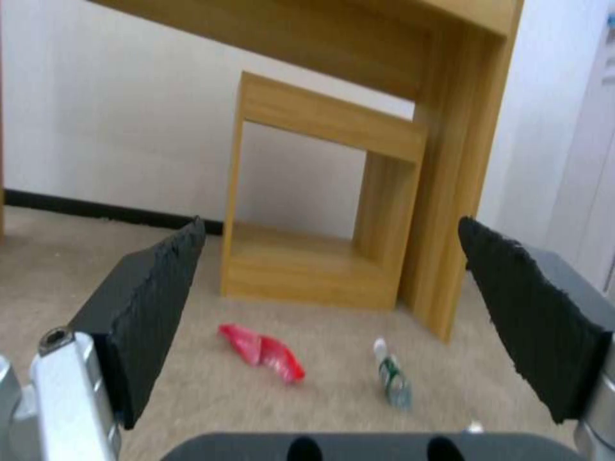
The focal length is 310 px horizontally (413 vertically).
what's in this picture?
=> a robot gripper's view of a beige floor with a twisted red item and a small bottle lying in front of some wooden furniture.
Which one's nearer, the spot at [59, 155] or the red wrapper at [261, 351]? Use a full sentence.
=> In the comparison between the spot at [59, 155] and the red wrapper at [261, 351], the closer to the camera is the red wrapper at [261, 351].
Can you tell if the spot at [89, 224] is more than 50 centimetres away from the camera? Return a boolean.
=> True
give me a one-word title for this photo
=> floor
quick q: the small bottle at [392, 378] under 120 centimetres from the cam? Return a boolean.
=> True
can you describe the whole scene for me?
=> two dark gripper fingers frame a beige floor where a crumpled red item and a small greenish bottle are lying. behind them is an open wooden box-like frame next to a bigger piece of wooden furniture. the wall at the back is pale with a dark strip along the bottom.
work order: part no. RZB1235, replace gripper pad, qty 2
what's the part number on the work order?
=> the part number is RZB1235.
